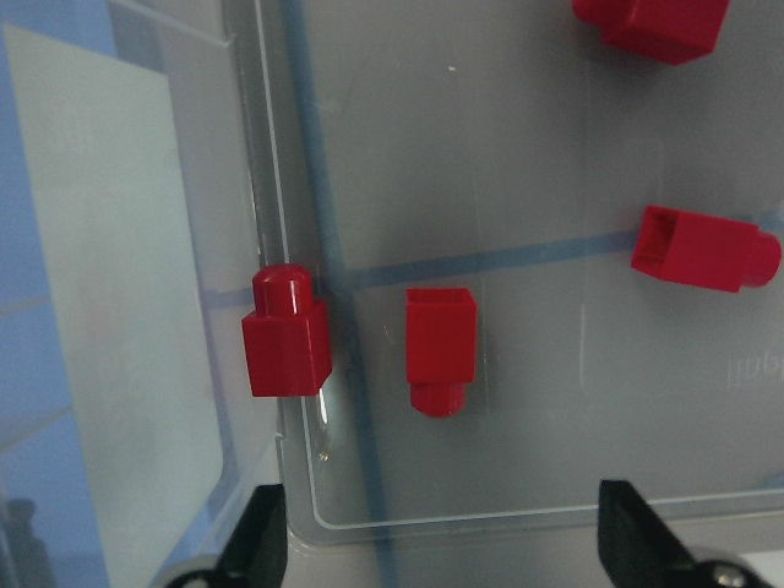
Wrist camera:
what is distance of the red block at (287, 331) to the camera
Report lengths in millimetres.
249

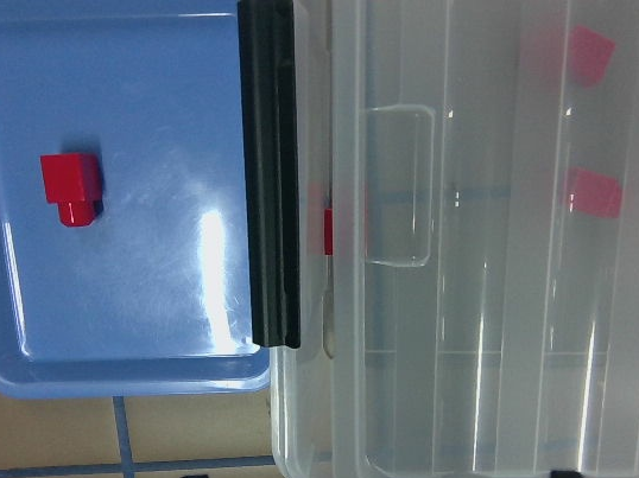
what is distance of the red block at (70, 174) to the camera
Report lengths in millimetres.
431

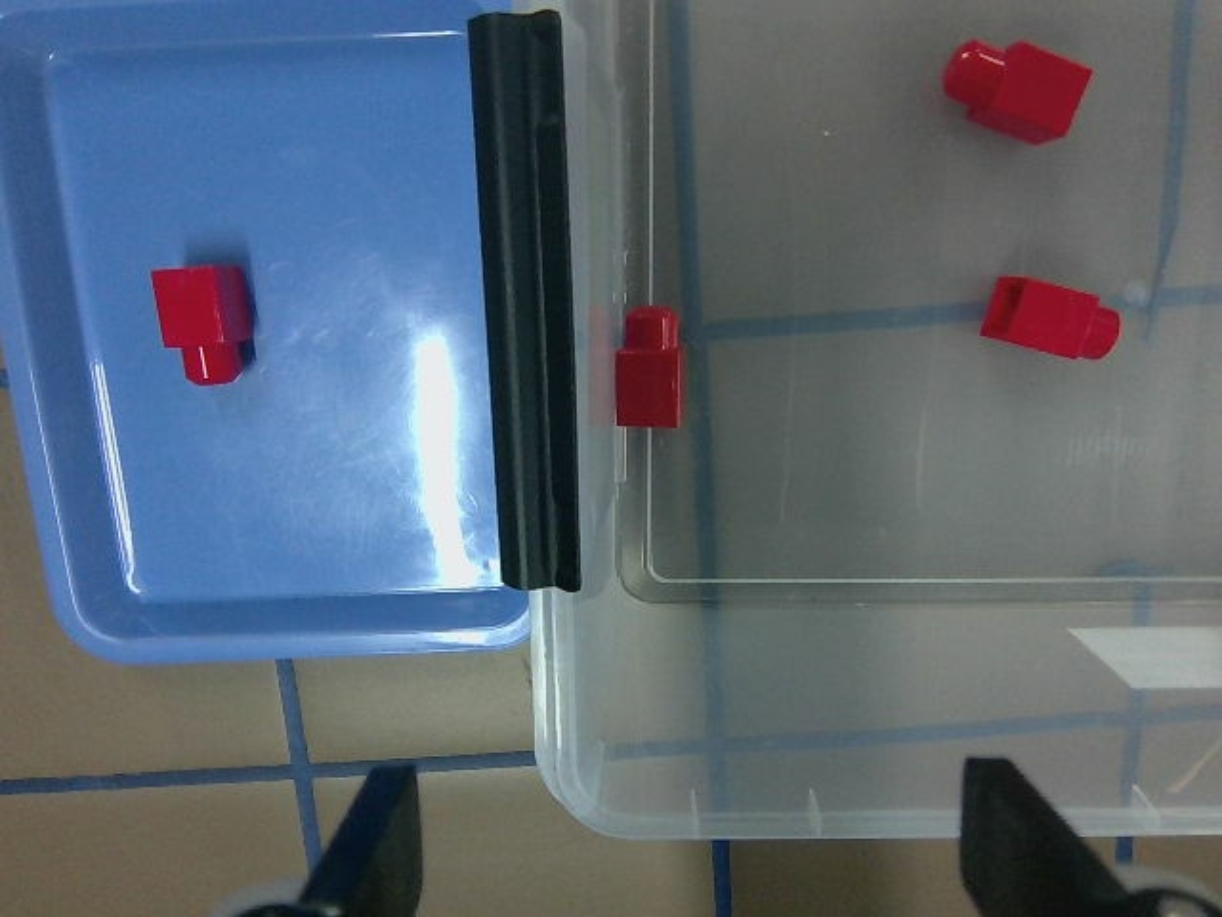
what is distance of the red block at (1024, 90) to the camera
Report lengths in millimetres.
398

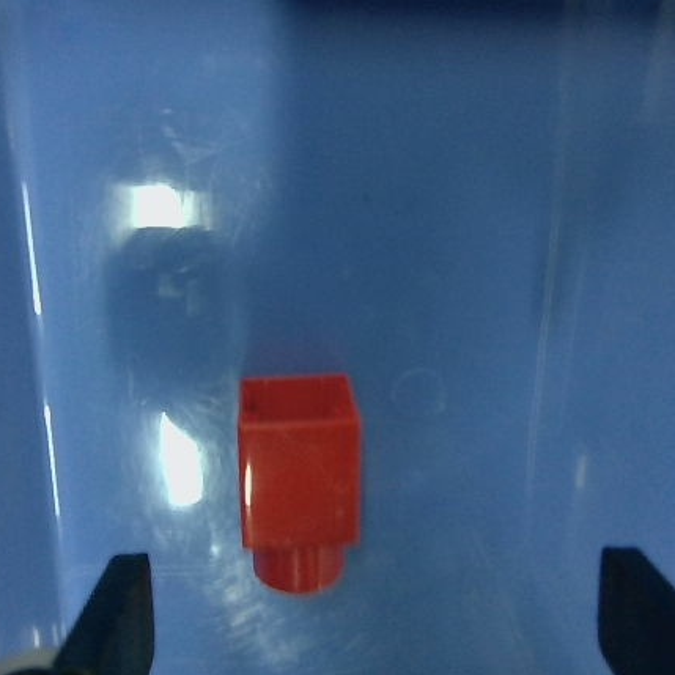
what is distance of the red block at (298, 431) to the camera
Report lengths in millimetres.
187

